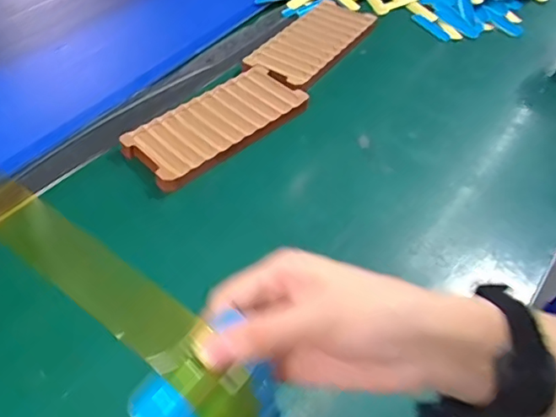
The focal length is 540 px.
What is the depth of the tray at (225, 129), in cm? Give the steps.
Opposite edges: (148, 169), (301, 90)
Actual size ≈ 16.2 cm
Apparent size = √((301 − 148)² + (169 − 90)²) = 172 px
Distance = focal length × actual size ÷ apparent size = 540 × 16.2 ÷ 172 = 50.9 cm
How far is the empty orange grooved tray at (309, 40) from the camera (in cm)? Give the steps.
Opposite edges: (243, 68), (375, 17)
Actual size ≈ 15.9 cm
Apparent size = √((375 − 243)² + (68 − 17)²) = 142 px
Distance = focal length × actual size ÷ apparent size = 540 × 15.9 ÷ 142 = 60.5 cm
